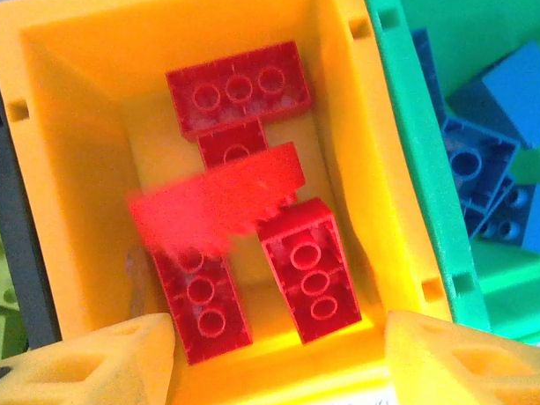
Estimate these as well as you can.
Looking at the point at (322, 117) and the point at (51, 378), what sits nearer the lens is the point at (51, 378).
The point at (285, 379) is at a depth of 149 millimeters.
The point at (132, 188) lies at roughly 165 millimeters from the camera.
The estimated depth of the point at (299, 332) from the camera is 157 millimeters.
